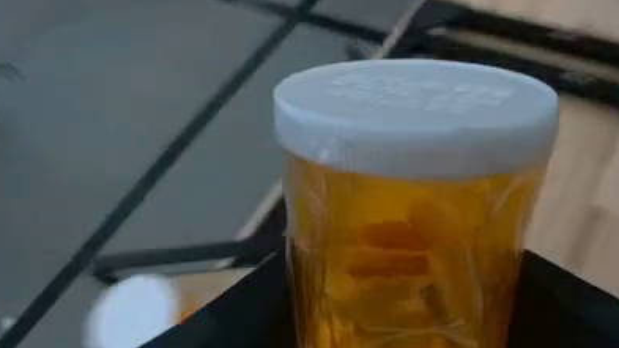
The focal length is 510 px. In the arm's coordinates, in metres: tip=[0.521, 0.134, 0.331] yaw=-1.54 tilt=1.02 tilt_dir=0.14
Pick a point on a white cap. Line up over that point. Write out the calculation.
White cap: pixel (416, 120)
Going straight down, the gripper lands at: (407, 272)
Offset right in the image ~ 0.006 m
Offset up in the image ~ -0.003 m
Image right, in the arm's axes = (cos(yaw), sin(yaw)) = (cos(-1.54), sin(-1.54)) = (0.031, -1.000)
Image up, in the arm's axes = (-sin(yaw), cos(yaw)) = (1.000, 0.031)
Move = offset right * image right + offset up * image up = 0.006 * (0.031, -1.000) + (-0.003) * (1.000, 0.031) = (-0.003, -0.006) m
New position = tip + move = (0.521, 0.134) + (-0.003, -0.006) = (0.518, 0.128) m
Distance to move = sqrt((-0.003)**2 + (-0.006)**2) = 0.007 m
Lined up to begin with (within 0.02 m)? 0.007 < 0.02, so yes
